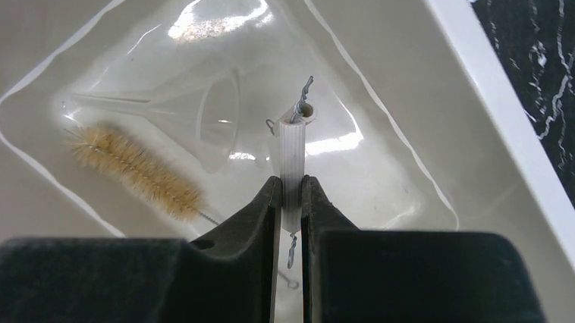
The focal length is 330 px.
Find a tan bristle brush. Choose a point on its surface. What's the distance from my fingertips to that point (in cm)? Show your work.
Where the fingertips would meet: pixel (291, 183), depth ≈ 14.9 cm
Tan bristle brush: pixel (134, 171), depth ≈ 22.3 cm
Forward = object depth − fingertip depth = 22.3 − 14.9 = 7.4 cm
Right of the fingertips ≈ -11.1 cm
Down from the fingertips ≈ 0.1 cm
Straight-line distance = √(forward² + right² + down²) = √(7.4² + (-11.1)² + 0.1²) = 13.3 cm
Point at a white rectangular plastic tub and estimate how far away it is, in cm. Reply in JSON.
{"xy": [472, 87], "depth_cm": 10.4}
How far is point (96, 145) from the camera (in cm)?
21.0
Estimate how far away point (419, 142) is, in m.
0.22
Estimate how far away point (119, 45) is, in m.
0.21
